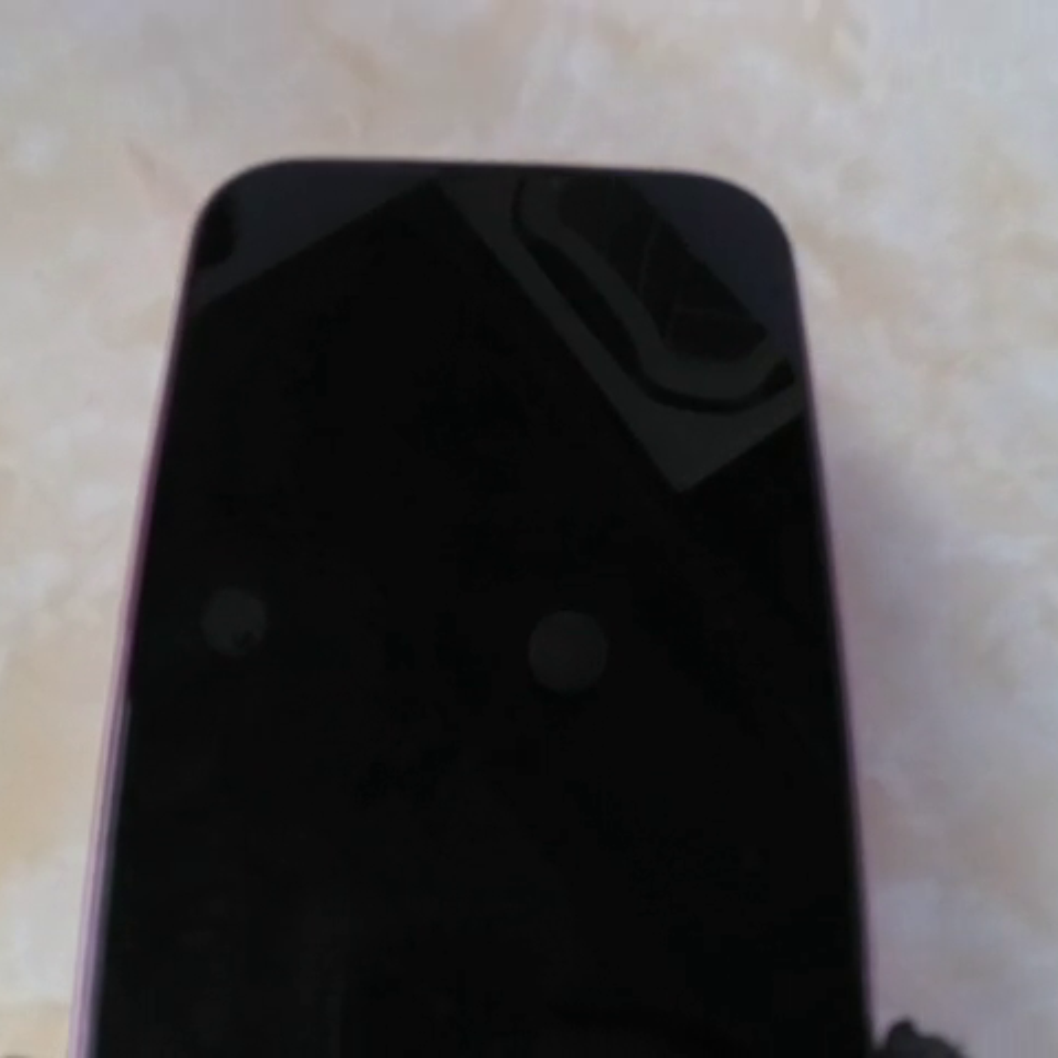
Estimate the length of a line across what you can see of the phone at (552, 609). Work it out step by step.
True size ≈ 6.8 cm
Edge pixels: (133, 609), (832, 609)
Size in pixels = 832 - 133 = 699 px
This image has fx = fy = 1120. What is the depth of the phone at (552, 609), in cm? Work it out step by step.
Distance from the camera = focal length × true size / size in pixels = 1120 × 6.8 / 699 = 10.9 cm
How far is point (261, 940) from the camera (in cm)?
9.3
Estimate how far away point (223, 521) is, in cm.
10.9
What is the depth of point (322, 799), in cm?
9.8
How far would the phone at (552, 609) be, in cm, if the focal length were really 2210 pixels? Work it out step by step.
Distance from the camera = focal length × true size / size in pixels = 2210 × 6.8 / 699 = 21.5 cm
